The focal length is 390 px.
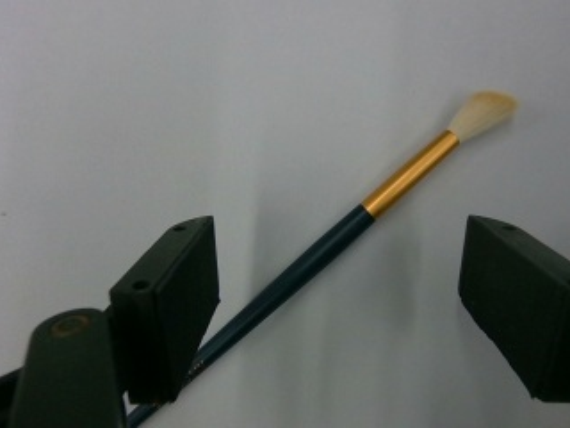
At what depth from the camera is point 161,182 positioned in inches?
5.48

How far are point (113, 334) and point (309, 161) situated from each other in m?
0.084

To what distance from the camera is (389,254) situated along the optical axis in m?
0.126

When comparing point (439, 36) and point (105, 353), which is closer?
point (105, 353)

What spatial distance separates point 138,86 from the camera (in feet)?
0.466

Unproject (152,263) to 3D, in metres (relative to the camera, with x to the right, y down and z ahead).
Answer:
(-0.025, 0.009, 0.076)

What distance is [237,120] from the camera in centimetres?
13.6

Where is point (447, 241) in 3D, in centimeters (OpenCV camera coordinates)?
(5.3, 0.9, 12.3)

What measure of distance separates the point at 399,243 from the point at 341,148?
37 millimetres

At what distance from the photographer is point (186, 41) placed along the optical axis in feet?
0.459

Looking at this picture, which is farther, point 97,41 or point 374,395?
point 97,41

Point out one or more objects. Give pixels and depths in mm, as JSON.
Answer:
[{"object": "dark handle", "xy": [289, 275], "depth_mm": 126}]

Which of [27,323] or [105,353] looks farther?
[27,323]

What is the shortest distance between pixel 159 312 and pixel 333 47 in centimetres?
10.5

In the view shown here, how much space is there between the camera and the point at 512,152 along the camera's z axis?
4.74 inches

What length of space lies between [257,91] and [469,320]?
0.340 ft

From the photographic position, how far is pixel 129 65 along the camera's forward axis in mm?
143

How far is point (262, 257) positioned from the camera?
0.434 ft
